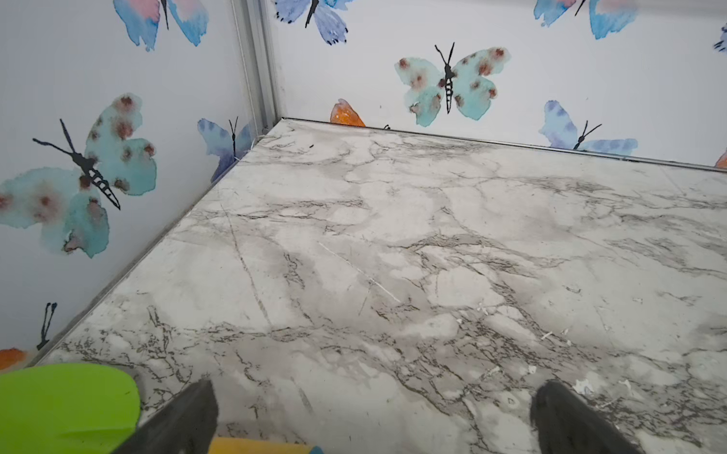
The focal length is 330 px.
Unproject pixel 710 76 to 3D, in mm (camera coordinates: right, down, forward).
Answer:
(421, -172, 381)

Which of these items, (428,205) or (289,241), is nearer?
(289,241)

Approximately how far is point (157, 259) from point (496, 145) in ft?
1.330

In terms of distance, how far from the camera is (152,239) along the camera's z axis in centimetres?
37.4

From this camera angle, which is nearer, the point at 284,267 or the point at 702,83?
the point at 284,267

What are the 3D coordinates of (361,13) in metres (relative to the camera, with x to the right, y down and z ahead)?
(-0.003, -0.267, 0.423)

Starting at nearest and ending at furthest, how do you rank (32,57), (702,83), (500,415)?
(500,415)
(32,57)
(702,83)

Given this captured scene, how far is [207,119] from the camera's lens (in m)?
0.422

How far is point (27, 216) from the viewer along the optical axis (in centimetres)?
26.2

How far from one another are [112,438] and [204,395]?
14.2 cm

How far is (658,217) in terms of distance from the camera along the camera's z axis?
325 mm

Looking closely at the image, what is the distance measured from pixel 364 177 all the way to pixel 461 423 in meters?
0.248

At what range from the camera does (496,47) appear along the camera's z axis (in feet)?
1.356

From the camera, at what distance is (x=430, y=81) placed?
0.455m

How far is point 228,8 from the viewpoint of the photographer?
0.415m

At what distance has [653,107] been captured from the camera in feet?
1.356

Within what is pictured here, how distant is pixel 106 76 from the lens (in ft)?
0.973

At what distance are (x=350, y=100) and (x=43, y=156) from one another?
1.169 ft

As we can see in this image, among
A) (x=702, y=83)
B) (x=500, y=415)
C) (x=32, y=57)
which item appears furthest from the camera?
(x=702, y=83)

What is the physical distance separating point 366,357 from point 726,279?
30.5cm

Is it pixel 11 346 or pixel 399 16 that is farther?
pixel 399 16

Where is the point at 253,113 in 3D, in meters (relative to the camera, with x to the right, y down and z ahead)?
(-0.170, -0.164, 0.500)

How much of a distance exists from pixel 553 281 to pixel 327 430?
203 millimetres
